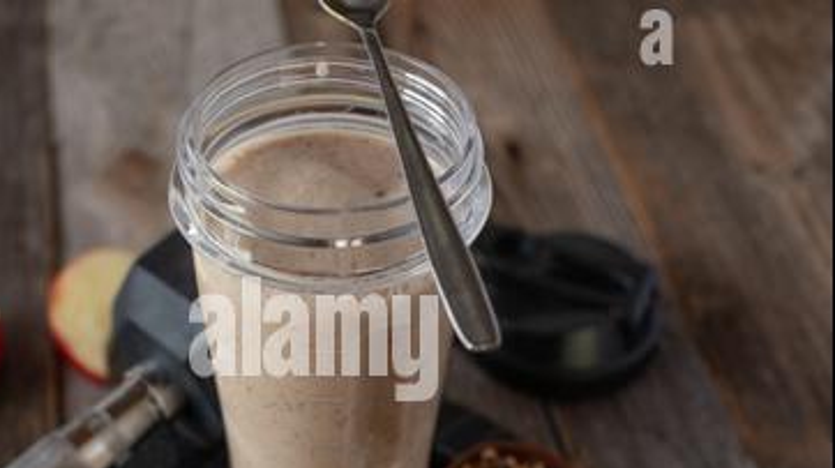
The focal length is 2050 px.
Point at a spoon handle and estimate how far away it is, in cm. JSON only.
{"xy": [437, 222], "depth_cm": 61.0}
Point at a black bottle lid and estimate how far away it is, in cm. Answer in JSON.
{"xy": [568, 310], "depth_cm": 89.1}
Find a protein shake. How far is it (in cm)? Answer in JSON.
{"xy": [335, 423], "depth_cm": 69.5}
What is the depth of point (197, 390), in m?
0.802
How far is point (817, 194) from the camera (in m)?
0.995
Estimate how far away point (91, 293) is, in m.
0.916
